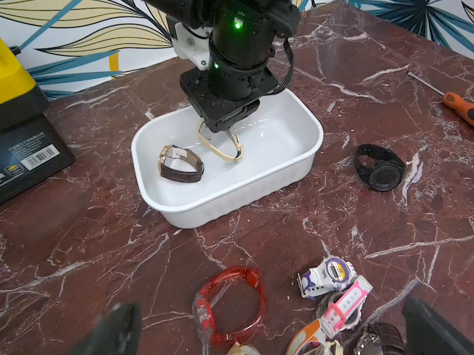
<question>From the wrist camera's view, on which side of the gripper, left or right, could another object sit without sharing the black watch seen at column 383, row 177's side?</question>
<answer>Left.</answer>
<question>In the camera image, is it false that the brown leather-strapped watch seen at column 172, row 151 isn't on the black watch seen at column 383, row 177's left?</question>
<answer>Yes.</answer>
